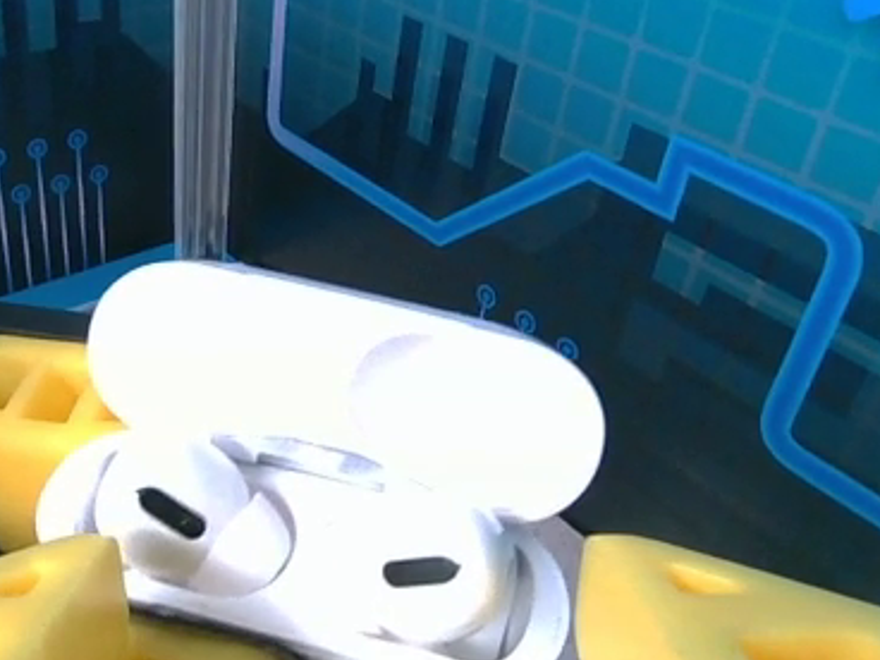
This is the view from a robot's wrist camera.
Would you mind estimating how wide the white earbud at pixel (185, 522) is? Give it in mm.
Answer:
~15 millimeters
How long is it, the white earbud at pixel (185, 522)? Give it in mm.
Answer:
~22 millimeters
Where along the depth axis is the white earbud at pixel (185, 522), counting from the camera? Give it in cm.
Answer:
~9.8 centimeters
